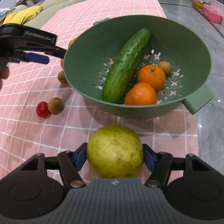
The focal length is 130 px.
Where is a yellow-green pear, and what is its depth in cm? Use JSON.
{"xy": [114, 151], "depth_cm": 10.3}
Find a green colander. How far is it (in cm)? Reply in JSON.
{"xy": [202, 56], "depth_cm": 13.3}
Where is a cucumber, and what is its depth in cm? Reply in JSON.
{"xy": [126, 67], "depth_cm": 17.4}
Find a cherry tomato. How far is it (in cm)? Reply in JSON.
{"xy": [42, 109], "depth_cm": 20.5}
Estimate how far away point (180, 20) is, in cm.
101.0
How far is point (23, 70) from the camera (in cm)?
32.6
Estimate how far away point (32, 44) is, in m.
0.121
